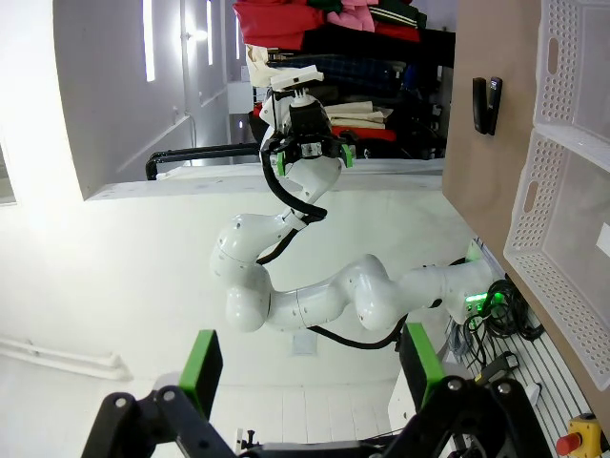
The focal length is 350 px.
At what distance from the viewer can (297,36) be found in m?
1.482

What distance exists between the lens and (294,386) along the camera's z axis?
2746mm

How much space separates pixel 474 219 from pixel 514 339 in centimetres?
32.6

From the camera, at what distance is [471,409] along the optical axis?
0.286 ft

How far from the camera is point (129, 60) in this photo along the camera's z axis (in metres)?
2.206

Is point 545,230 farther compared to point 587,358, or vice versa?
point 545,230

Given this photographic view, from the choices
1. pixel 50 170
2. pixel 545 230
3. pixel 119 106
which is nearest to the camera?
pixel 545 230

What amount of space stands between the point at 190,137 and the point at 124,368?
2582mm

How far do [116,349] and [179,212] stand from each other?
150.1 cm

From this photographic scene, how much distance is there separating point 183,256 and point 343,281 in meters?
1.394

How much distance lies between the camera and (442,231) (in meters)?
1.830

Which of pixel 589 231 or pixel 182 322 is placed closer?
pixel 589 231

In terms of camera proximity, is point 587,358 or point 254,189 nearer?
point 587,358

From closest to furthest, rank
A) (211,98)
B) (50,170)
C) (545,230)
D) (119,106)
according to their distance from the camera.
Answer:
(545,230), (50,170), (119,106), (211,98)

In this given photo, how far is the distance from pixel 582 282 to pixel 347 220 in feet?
4.719

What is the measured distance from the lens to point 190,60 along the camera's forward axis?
357.9 centimetres

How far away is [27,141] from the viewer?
61.27 inches

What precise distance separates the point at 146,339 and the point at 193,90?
291.9 cm

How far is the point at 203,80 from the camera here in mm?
4122

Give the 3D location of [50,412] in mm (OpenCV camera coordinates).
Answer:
(-2323, 1592, 2188)

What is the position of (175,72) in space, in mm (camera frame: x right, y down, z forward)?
(-1412, -1737, 3207)

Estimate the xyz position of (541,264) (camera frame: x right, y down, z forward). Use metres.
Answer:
(0.361, 0.045, 0.450)

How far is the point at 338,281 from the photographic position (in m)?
0.869
